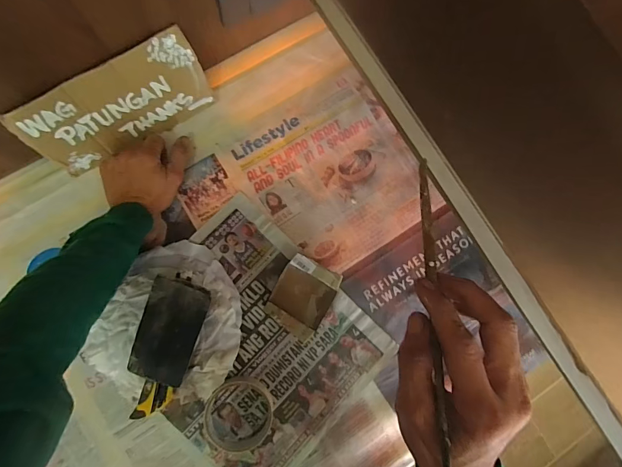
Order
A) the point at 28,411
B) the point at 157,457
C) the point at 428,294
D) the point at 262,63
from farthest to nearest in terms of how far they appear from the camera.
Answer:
1. the point at 262,63
2. the point at 157,457
3. the point at 28,411
4. the point at 428,294

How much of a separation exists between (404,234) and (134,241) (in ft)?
1.175

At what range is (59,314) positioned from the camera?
0.319 meters

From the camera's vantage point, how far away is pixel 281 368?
0.515 metres

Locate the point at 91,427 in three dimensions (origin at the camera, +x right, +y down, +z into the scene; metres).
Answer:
(-0.282, 0.249, 0.491)

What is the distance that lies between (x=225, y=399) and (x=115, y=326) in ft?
0.563

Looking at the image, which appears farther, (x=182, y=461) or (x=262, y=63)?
(x=262, y=63)

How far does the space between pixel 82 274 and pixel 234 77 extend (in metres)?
0.342

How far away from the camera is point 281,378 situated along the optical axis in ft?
1.688

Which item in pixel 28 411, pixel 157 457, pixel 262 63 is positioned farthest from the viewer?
pixel 262 63

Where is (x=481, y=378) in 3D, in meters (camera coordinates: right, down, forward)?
(0.101, 0.084, 0.221)

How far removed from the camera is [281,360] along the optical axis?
51.5 cm

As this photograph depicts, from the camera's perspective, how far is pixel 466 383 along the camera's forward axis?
22.3cm

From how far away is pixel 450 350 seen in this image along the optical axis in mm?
230

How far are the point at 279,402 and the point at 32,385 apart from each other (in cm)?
30.6

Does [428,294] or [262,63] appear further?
[262,63]

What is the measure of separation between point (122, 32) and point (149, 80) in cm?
6.5

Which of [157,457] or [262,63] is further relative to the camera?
[262,63]

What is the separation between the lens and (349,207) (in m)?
0.538

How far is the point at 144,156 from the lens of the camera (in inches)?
18.32

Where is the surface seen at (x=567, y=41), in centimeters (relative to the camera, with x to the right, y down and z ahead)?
(27.1, -20.3, 38.1)

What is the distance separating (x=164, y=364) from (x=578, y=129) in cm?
53.9

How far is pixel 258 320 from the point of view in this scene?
0.517 m
